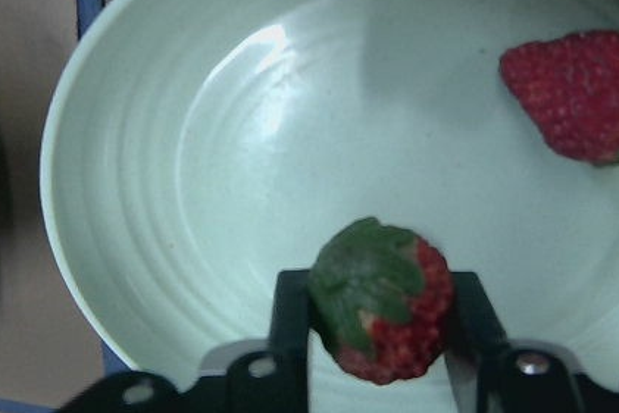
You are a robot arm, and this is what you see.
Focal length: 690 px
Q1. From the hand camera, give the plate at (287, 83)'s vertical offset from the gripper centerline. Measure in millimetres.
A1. 48 millimeters up

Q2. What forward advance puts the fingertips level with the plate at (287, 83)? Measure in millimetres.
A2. 30 millimeters

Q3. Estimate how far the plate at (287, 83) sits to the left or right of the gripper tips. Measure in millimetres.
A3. 23 millimeters to the left

